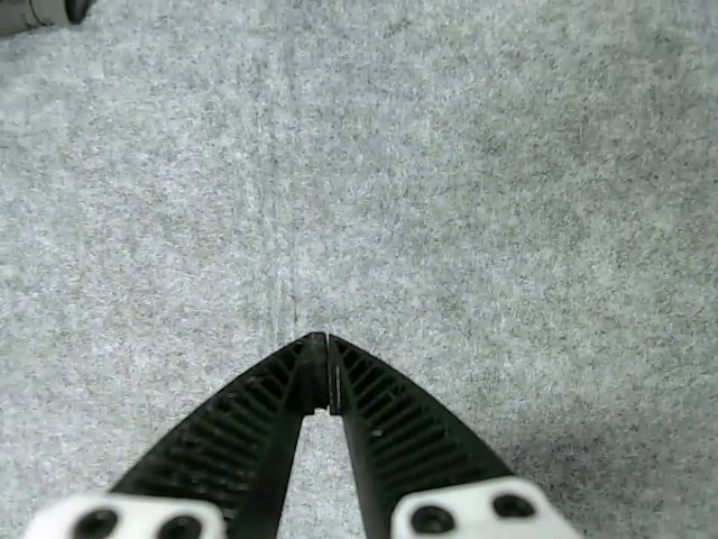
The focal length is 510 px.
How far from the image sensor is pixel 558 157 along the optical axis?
20.2cm

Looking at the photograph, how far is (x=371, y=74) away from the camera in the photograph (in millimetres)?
201

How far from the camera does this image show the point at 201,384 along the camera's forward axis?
239 millimetres

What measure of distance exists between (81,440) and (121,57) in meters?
0.182

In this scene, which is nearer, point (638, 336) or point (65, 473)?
point (638, 336)

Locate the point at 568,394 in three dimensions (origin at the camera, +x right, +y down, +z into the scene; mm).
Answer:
(95, 56, 220)

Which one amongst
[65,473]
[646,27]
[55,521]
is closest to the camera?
[55,521]

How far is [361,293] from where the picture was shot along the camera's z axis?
0.723ft

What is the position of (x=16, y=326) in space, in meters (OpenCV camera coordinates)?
(-0.157, 0.029, 0.244)

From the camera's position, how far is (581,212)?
0.205 metres

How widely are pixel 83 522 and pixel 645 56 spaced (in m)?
0.222

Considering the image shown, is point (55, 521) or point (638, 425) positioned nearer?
point (55, 521)

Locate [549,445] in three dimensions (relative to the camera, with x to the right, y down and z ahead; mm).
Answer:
(89, 79, 225)

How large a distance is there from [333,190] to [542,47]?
3.78 inches

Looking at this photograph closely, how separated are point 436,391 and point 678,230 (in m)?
0.117

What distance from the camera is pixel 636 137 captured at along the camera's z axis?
0.197 m

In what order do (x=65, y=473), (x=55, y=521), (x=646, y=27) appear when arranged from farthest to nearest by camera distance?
(x=65, y=473), (x=646, y=27), (x=55, y=521)

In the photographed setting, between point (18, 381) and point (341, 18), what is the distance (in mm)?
226

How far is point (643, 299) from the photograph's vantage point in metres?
0.209

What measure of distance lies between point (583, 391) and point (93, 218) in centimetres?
22.7

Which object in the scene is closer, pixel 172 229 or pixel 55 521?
pixel 55 521

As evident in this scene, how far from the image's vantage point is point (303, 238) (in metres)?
0.218

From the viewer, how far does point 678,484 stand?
22.3 centimetres
